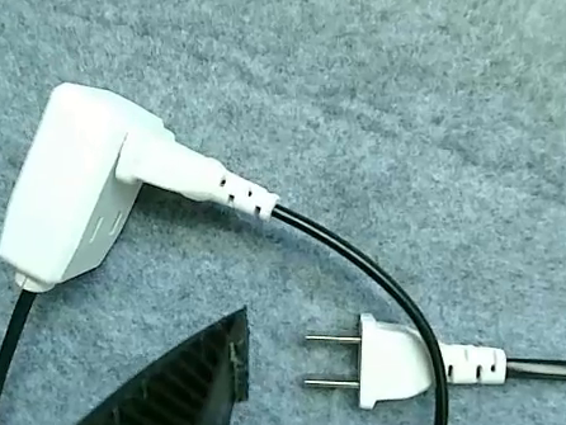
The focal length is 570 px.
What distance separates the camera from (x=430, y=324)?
158mm

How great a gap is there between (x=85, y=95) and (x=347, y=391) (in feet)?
0.347

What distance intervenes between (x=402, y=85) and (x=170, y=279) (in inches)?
3.33

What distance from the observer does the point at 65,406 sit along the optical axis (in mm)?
176

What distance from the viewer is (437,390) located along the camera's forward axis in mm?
147

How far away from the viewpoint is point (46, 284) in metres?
0.153

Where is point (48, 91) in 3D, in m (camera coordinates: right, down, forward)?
(-0.067, -0.034, 0.167)

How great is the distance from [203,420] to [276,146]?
0.083 meters

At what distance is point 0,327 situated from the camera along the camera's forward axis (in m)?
0.176

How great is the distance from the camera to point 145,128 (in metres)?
0.141

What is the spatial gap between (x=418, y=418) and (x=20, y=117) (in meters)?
0.144

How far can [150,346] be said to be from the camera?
0.170m

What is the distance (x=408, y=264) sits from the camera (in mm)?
158

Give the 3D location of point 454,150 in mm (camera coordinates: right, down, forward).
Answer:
(45, -16, 153)

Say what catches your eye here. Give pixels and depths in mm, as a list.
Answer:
- loose plug (387, 362): 148 mm
- seated plug (184, 169): 140 mm
